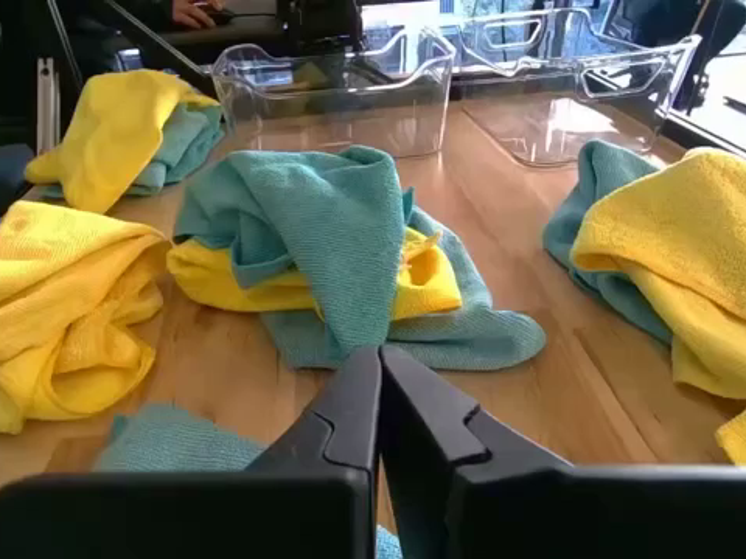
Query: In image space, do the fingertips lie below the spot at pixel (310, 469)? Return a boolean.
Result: false
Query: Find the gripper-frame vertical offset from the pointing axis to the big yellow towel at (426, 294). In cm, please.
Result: 5.1cm down
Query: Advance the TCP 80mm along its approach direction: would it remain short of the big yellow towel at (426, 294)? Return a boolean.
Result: true
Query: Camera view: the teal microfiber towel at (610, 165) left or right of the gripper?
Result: right
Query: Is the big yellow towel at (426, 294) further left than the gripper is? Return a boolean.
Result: false
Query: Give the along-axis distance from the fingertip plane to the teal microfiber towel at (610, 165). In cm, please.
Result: 28.6cm
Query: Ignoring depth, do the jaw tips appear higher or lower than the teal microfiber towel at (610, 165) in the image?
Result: lower
